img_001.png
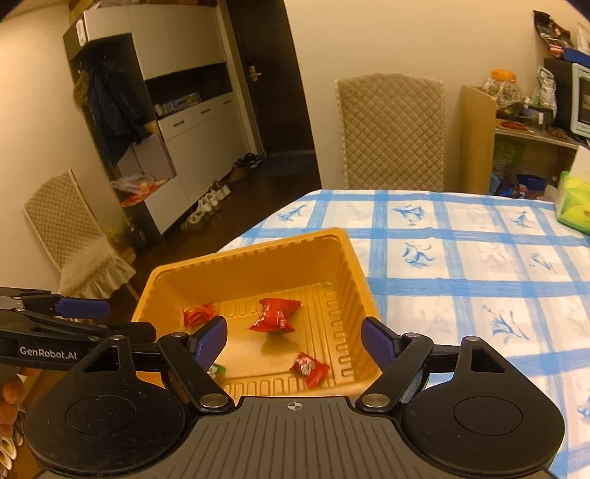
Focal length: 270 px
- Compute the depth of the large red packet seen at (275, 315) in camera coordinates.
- about 29.8cm
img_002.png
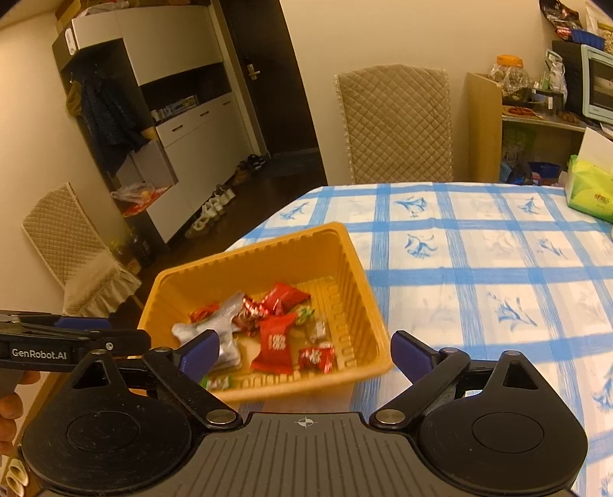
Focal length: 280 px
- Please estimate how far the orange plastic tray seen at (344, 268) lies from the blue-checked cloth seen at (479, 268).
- about 18.4cm
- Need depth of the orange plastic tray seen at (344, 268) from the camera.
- about 32.5cm
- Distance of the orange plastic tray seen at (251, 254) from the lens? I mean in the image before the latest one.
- about 34.7cm
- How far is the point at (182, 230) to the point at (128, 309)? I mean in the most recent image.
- about 85.8cm
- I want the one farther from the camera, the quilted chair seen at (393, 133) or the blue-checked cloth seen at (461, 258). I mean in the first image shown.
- the quilted chair
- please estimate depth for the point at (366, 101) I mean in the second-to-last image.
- about 91.7cm
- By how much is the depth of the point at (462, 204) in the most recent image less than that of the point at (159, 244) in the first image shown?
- 157.3cm
